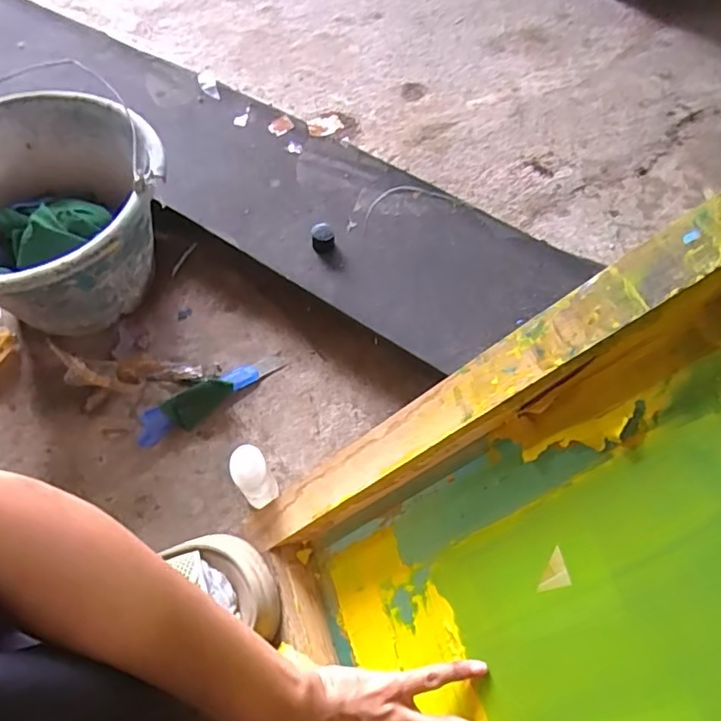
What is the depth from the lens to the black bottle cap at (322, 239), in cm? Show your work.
Opposite edges: (322, 222), (322, 255)
True span across the line of sight ≈ 3.6 cm
Span in pixels = 255 − 222 = 33 px
Focal length ≈ 570 px
Depth = focal length × true span / span in pixels = 570 × 3.6 / 33 = 62.2 cm
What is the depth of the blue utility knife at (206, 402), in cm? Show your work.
Opposite edges: (137, 437), (280, 358)
True span across the line of sight ≈ 16.6 cm
Span in pixels = √((280 − 137)² + (437 − 358)²) = 163 px
Depth = focal length × true span / span in pixels = 570 × 16.6 / 163 = 58.0 cm
